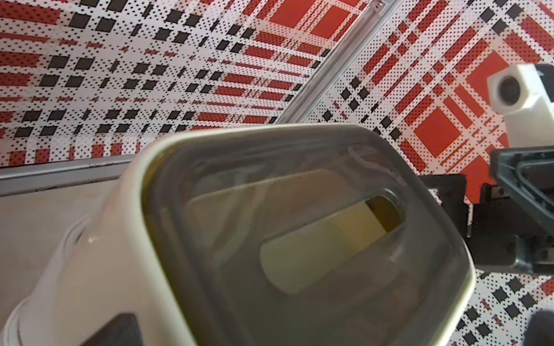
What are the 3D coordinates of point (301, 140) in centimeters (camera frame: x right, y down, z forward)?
(1.3, -1.5, 19.1)

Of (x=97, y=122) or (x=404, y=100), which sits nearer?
(x=97, y=122)

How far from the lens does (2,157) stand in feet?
2.028

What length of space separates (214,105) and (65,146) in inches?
9.93

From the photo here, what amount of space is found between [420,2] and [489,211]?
1.841 feet

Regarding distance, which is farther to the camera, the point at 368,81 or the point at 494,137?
the point at 368,81

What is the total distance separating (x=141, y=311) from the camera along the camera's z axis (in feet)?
0.409

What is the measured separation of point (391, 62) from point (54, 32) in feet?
1.886

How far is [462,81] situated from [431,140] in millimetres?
123

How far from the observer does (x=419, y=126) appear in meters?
0.753

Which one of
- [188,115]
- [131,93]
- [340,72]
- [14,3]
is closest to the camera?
[14,3]

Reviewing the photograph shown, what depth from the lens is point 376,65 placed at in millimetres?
795

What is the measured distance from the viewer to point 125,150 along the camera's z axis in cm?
76.5

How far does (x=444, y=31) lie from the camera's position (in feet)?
2.274

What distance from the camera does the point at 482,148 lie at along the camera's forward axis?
2.229 feet

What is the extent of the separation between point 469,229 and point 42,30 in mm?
492

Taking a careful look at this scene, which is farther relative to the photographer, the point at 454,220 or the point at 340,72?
the point at 340,72

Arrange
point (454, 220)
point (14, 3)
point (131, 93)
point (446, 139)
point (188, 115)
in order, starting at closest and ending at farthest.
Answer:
point (454, 220) → point (14, 3) → point (131, 93) → point (446, 139) → point (188, 115)

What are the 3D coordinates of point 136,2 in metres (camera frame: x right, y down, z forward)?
(-0.173, -0.203, 0.501)

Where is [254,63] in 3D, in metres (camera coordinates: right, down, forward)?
(-0.038, -0.195, 0.738)

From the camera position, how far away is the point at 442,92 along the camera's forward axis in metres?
0.713

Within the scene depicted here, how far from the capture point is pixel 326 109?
2.917ft

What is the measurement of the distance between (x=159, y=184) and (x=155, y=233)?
1.5 centimetres
